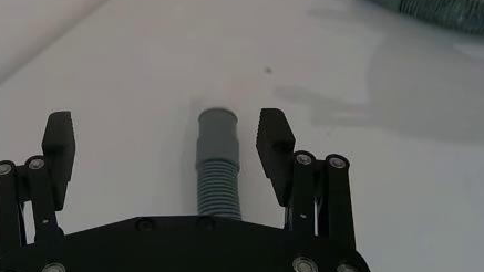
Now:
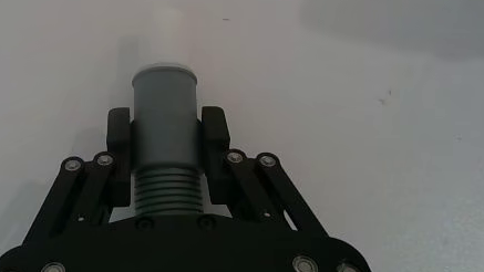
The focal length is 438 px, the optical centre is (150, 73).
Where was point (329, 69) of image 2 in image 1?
[290, 112]
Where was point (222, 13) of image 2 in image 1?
[226, 83]
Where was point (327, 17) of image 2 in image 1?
[291, 84]
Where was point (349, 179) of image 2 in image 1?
hidden
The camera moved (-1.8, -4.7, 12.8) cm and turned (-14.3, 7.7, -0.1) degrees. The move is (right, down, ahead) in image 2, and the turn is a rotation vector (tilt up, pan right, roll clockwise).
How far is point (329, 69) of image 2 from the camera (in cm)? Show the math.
In image 1: (290, 112)
Lens distortion: small
Without the rotation = (290, 112) rotated by (14.3, -7.7, 0.1) degrees = (228, 3)
Parallax in x = 228 − 329 = -101 px
Pixels from centre = 228 − 150 = 78 px
Depth = (focal length × move right − pixels from centre × move ahead) / parallax = (438 × (-1.8) − 78 × 12.8) / (-101) = (-788.4 − 998.4) / (-101) = -1786.8 / (-101) = 17.7 cm
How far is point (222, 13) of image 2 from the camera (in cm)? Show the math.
In image 1: (226, 83)
Lens distortion: small
Without the rotation = (226, 83) rotated by (14.3, -7.7, 0.1) degrees = (167, -27)
Parallax in x = 167 − 222 = -55 px
Pixels from centre = 167 − 150 = 17 px
Depth = (focal length × move right − pixels from centre × move ahead) / parallax = (438 × (-1.8) − 17 × 12.8) / (-55) = (-788.4 − 217.6) / (-55) = -1006 / (-55) = 18.3 cm
